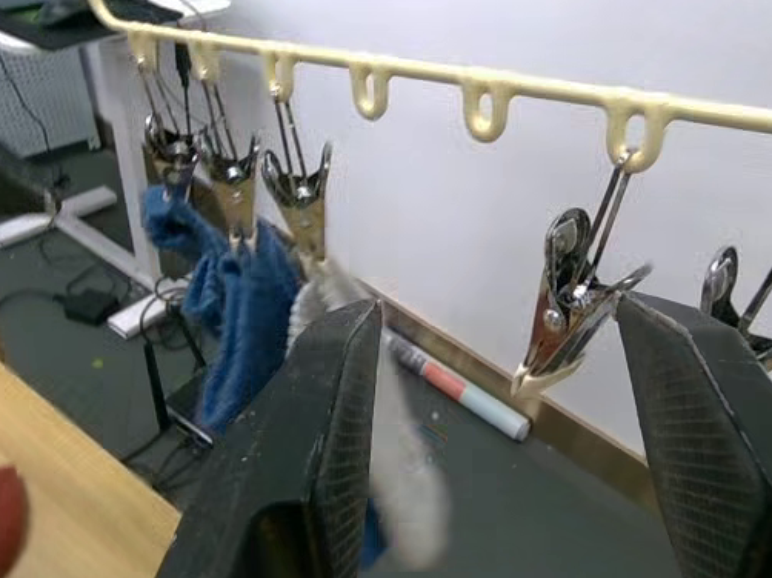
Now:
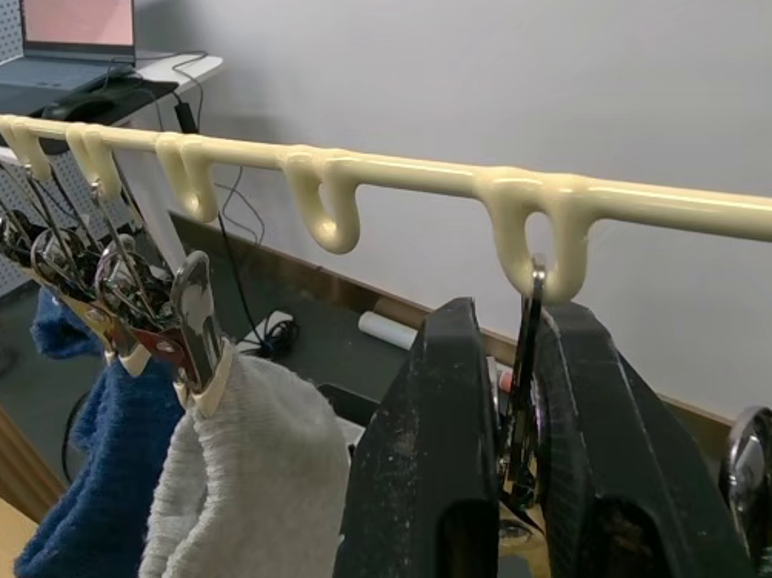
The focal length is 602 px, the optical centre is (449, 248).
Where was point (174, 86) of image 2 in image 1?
[178, 16]
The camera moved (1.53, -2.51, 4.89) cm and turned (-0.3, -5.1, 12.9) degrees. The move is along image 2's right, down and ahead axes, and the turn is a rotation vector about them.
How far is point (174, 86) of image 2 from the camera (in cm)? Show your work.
In image 1: (178, 16)
Lens distortion: small
Corrected for the turn = (178, 16) rotated by (0.3, 5.1, -12.9) degrees = (196, 79)
Disparity in x = 196 − 174 = 22 px
Pixels from centre = 196 − 449 = -253 px
Depth = (focal length × move right − pixels from centre × move ahead) ÷ disparity = (602 × 1.53 − (-253) × 4.89) ÷ 22 = (921.06 − (-1237.17)) ÷ 22 = 2158.23 ÷ 22 = 98.1 cm
